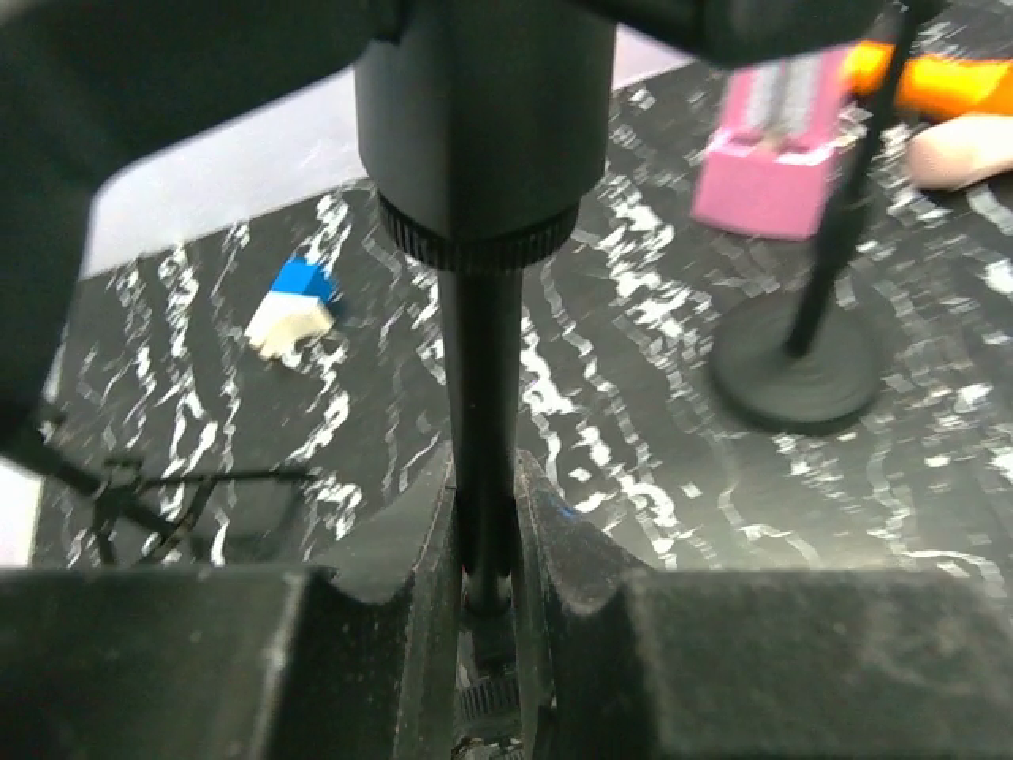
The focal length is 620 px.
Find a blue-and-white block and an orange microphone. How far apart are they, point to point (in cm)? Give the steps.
Blue-and-white block: at (290, 315), depth ≈ 49.4 cm
Orange microphone: at (944, 87), depth ≈ 47.9 cm
Offset in the image plane ≈ 54.4 cm
Depth offset = 49.4 - 47.9 = 1.5 cm
Straight-line distance = sqrt(offset in the image plane^2 + depth offset^2) = sqrt(54.4^2 + 1.5^2) = 54.4 cm
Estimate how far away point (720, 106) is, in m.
0.566
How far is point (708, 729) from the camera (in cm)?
2.9
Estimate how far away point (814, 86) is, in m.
0.400
